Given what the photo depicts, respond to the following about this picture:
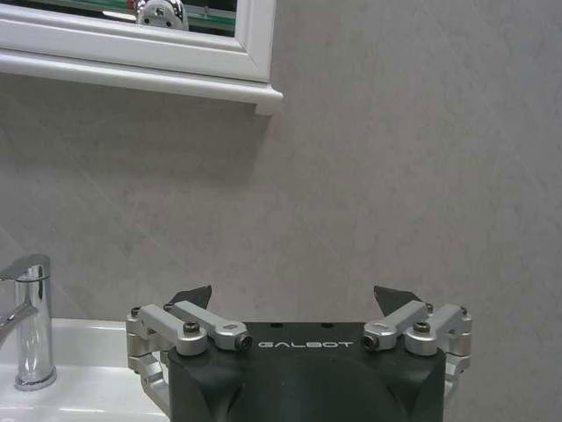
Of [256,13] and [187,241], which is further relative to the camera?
[187,241]

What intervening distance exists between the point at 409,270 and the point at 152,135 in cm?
49.1

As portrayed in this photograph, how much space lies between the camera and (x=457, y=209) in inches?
23.35

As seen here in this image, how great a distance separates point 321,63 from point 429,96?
18.7 cm

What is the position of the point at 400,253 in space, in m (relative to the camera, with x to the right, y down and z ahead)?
(0.220, 0.071, 0.600)

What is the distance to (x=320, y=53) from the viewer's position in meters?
0.537

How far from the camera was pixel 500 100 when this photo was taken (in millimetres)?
569

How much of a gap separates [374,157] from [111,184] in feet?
1.401

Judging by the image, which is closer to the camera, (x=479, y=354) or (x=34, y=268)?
(x=34, y=268)

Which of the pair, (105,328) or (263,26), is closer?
(263,26)

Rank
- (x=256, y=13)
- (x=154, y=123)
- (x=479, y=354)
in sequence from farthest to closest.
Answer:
(x=479, y=354)
(x=154, y=123)
(x=256, y=13)

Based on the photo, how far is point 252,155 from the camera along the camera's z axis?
557 millimetres

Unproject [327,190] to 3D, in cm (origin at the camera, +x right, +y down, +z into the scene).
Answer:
(8.6, -3.8, 57.5)

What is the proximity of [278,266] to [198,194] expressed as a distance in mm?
181

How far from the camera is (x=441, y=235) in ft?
1.964

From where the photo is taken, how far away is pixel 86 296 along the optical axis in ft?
1.823

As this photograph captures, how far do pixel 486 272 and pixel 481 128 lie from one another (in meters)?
0.258

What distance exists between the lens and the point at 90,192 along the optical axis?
535 millimetres

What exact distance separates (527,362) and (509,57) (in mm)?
562

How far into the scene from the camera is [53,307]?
55.0 centimetres

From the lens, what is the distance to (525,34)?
1.826ft

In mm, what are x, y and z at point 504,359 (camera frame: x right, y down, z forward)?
(437, 279, 645)

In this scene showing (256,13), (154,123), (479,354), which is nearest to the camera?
(256,13)
